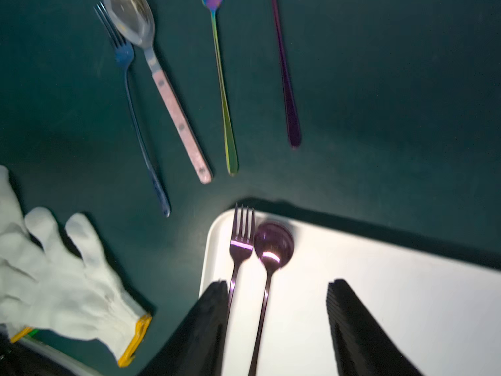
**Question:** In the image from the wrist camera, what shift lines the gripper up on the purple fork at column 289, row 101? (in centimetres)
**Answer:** 1.0 centimetres right and 4.9 centimetres up

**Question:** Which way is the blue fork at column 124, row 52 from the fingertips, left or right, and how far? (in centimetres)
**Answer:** 16.7 centimetres left

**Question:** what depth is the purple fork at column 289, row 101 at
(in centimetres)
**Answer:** 21.5 centimetres

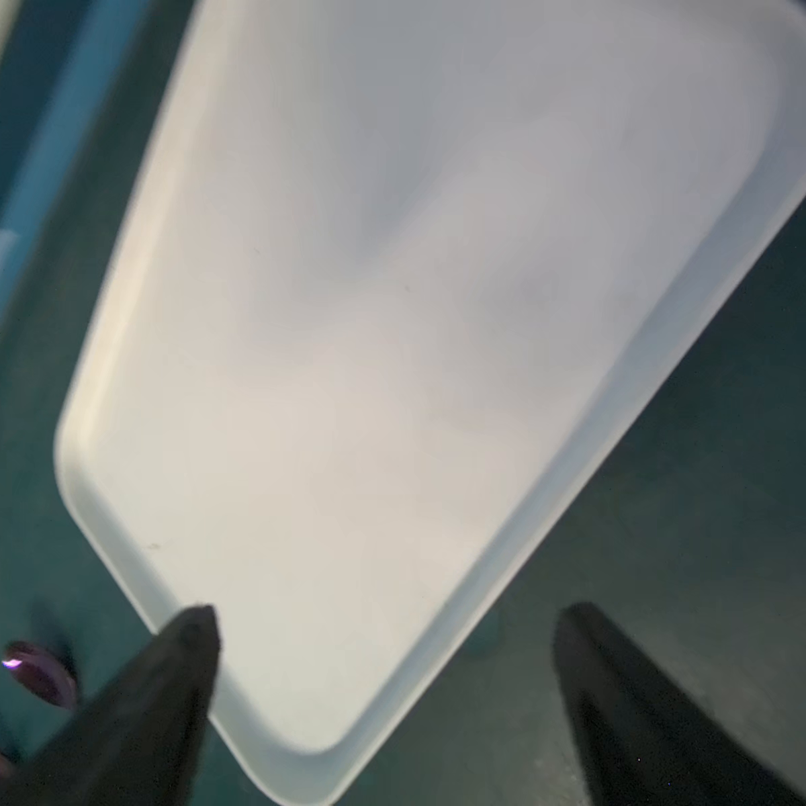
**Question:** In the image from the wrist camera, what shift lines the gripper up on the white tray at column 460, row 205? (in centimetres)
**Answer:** 2.4 centimetres right and 6.9 centimetres up

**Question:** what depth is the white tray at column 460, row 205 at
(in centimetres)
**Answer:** 16.1 centimetres

